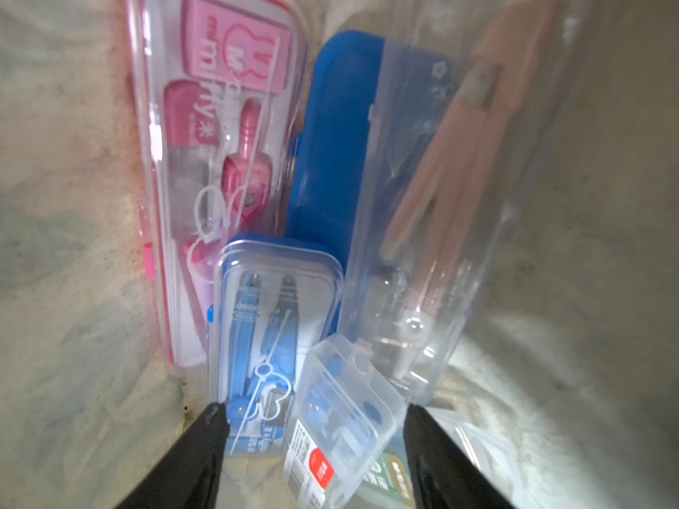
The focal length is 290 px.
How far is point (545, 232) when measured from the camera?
0.328 ft

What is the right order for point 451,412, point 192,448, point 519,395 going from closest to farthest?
point 192,448, point 519,395, point 451,412

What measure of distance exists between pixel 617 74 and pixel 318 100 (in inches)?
3.37

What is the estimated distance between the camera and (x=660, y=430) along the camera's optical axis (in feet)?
0.30

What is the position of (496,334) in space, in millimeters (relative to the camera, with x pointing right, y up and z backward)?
(62, -30, -117)

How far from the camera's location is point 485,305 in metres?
0.12

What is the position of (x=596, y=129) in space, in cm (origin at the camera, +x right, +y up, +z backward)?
(7.3, 3.3, -8.6)

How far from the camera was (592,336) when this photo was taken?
0.10 meters

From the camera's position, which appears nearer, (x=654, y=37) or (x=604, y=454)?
(x=654, y=37)

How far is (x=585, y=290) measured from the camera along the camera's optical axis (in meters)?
0.10

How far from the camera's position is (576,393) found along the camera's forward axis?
10.4 cm

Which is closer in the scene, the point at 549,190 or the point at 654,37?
the point at 654,37

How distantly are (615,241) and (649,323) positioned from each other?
24mm

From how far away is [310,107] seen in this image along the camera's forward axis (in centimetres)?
10.6

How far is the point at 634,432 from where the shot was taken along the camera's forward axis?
9.6cm

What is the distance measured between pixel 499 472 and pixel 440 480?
3.17 inches
